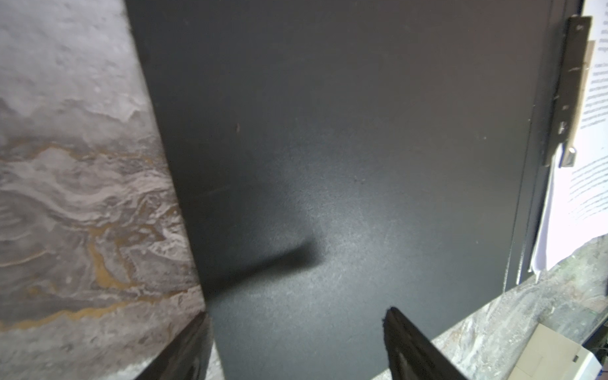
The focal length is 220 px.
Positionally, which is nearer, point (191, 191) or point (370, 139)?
point (191, 191)

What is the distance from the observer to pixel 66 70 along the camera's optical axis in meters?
0.062

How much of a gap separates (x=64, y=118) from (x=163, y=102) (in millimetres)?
26

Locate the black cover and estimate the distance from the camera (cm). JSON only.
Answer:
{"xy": [330, 162], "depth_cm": 10.4}

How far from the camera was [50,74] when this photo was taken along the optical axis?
0.200 ft

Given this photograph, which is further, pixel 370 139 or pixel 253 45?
pixel 370 139

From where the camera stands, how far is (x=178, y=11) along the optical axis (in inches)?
2.77

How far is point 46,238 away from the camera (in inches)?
2.61

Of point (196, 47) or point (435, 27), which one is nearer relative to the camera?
point (196, 47)

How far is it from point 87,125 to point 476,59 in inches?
7.29

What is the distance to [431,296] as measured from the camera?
160mm

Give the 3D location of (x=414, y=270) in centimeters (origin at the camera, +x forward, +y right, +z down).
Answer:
(14.5, 7.1, 4.9)

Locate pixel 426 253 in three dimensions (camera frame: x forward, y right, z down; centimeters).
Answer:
(14.6, 8.0, 3.9)

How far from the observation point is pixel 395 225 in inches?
5.09

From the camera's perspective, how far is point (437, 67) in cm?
12.1

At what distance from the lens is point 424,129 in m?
0.125

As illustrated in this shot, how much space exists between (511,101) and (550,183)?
0.096 m

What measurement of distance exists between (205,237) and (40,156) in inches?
2.06
